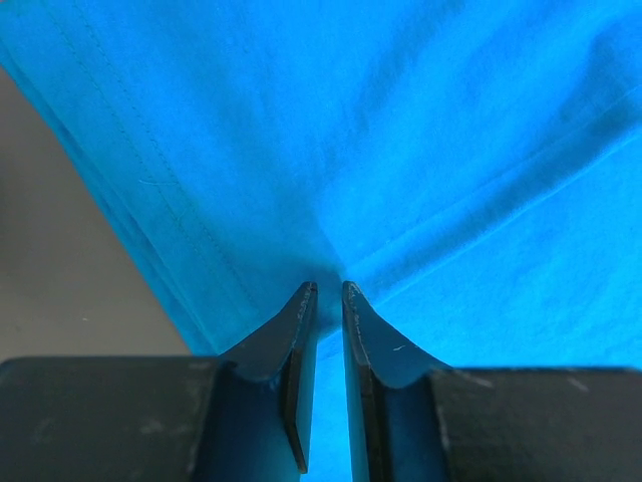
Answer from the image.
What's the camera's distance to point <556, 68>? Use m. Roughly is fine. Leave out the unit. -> 0.14
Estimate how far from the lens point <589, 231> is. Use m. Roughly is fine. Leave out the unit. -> 0.17
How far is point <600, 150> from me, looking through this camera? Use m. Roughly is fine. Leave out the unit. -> 0.15
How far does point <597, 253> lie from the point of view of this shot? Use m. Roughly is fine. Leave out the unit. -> 0.17
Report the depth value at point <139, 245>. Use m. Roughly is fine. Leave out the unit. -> 0.14
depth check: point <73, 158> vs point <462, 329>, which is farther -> point <462, 329>
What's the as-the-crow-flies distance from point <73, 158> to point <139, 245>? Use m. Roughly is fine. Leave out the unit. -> 0.03
